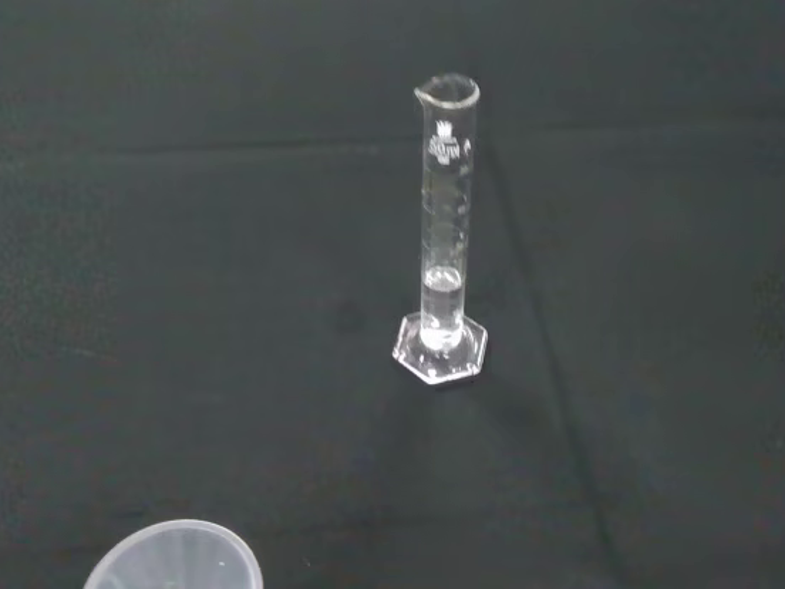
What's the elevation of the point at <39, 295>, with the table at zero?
0 mm
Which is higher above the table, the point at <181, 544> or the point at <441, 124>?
the point at <441, 124>
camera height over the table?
438 mm
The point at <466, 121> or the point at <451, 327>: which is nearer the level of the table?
the point at <451, 327>
